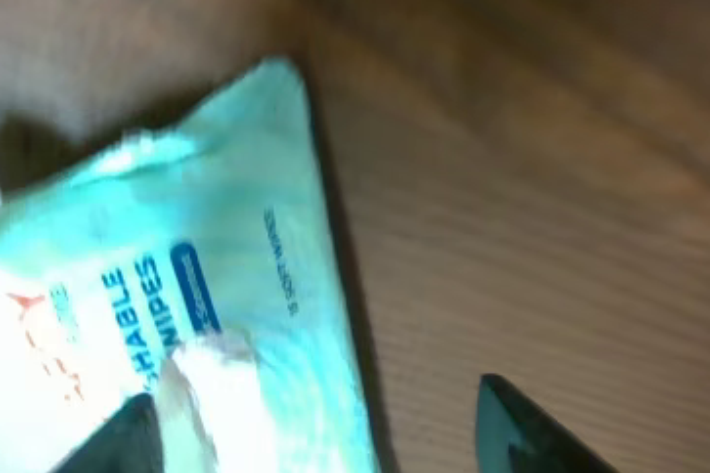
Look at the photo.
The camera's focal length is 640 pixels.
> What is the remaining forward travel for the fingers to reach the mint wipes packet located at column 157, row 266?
2.6 centimeters.
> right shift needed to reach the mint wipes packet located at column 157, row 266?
No.
